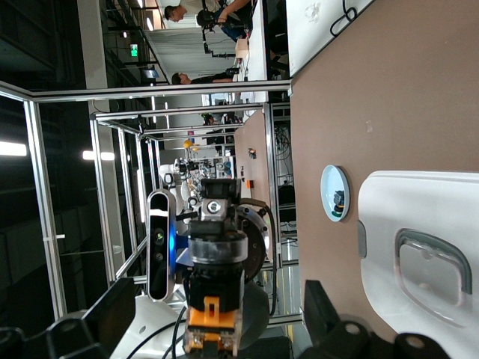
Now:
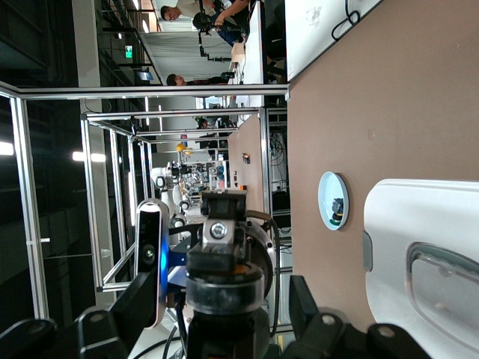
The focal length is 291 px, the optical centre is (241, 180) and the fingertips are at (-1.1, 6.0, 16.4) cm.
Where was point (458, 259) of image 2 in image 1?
[437, 243]
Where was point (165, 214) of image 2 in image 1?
[173, 202]
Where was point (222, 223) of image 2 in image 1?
[216, 201]
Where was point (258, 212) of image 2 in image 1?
[254, 200]
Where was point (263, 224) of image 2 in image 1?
[259, 211]
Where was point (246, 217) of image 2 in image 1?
[242, 202]
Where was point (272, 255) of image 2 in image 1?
[267, 238]
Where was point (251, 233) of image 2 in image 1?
[248, 218]
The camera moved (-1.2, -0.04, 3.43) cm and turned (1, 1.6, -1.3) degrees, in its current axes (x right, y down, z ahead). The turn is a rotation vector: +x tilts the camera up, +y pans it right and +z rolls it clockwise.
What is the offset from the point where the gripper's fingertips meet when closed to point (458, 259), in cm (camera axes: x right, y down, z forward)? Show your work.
Same point in image 1: (437, 243)
Lens distortion: small
Corrected for the turn = (437, 243) rotated by (-1, -1.6, 1.3) degrees = (425, 251)
Parallax in x = 425 - 458 = -33 px
Pixels from centre = 425 - 241 = 184 px
Depth = (focal length * move right - pixels from centre * move ahead) / parallax = (291 * (-1.2) - 184 * 3.43) / (-33) = (-349.2 - 631.12) / (-33) = -980.32 / (-33) = 29.7 cm
Right of the camera ~ 22.5 cm
Down from the camera ~ 8.2 cm
From the fingertips = (right, down, depth) - fingertips = (22.5, 8.2, 29.7) - (-1.1, 6.0, 16.4) = (23.6, 2.2, 13.3) cm
Is that point where the fingertips would close? no
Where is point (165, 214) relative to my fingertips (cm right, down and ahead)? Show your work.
Same point in image 1: (173, 202)
Lens distortion: small
Corrected for the turn = (173, 202) rotated by (-1, -1.6, 1.3) degrees = (164, 206)
Parallax in y = 206 - 214 = -8 px, too small to triangulate
Depth by eye ~ 26.7 cm
Right of the camera = (x - centre x) * depth / focal length = (165 - 241) * 26.7 / 291 = -7.0 cm
Down from the camera = (y - centre y) * depth / focal length = (214 - 180) * 26.7 / 291 = 3.1 cm
From the fingertips = (right, down, depth) - fingertips = (-7.0, 3.1, 26.7) - (-1.1, 6.0, 16.4) = (-5.9, -2.9, 10.3) cm
Is that point where the fingertips would close? no
